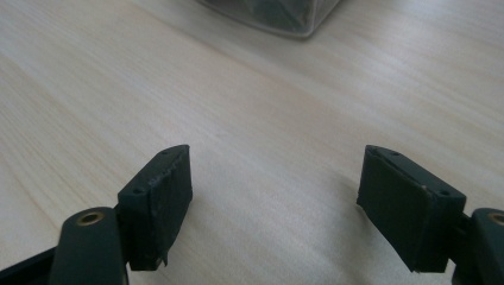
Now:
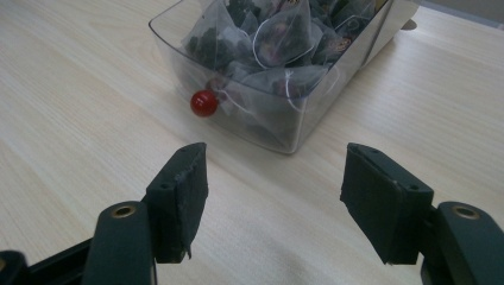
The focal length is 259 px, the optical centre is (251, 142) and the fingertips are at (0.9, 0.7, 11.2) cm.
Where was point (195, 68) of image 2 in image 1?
out of view
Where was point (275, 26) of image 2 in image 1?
out of view
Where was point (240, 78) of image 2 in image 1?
out of view
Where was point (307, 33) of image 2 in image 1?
out of view
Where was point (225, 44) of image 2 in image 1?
out of view
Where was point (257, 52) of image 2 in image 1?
out of view
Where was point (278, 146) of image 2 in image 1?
[291, 29]
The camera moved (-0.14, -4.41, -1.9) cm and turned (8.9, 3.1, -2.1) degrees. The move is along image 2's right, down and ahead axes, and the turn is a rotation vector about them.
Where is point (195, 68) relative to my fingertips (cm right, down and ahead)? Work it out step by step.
In image 1: out of view, so can't triangulate
Depth by eye ≈ 15.6 cm
Right of the camera = (x - centre x) × depth / focal length = (195 - 251) × 15.6 / 259 = -3.4 cm
Down from the camera = (y - centre y) × depth / focal length = (68 - 142) × 15.6 / 259 = -4.5 cm
Offset = (right, down, depth) - fingertips = (-3.4, -4.5, 15.6) - (0.9, 0.7, 11.2) = (-4.3, -5.2, 4.4) cm
Between the fingers? no
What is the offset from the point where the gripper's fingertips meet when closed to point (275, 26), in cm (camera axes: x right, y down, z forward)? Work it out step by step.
In image 1: out of view, so can't triangulate
Depth by eye ≈ 16.3 cm
Right of the camera = (x - centre x) × depth / focal length = (275 - 251) × 16.3 / 259 = 1.5 cm
Down from the camera = (y - centre y) × depth / focal length = (26 - 142) × 16.3 / 259 = -7.3 cm
Offset = (right, down, depth) - fingertips = (1.5, -7.3, 16.3) - (0.9, 0.7, 11.2) = (0.6, -8.0, 5.1) cm
Between the fingers? no
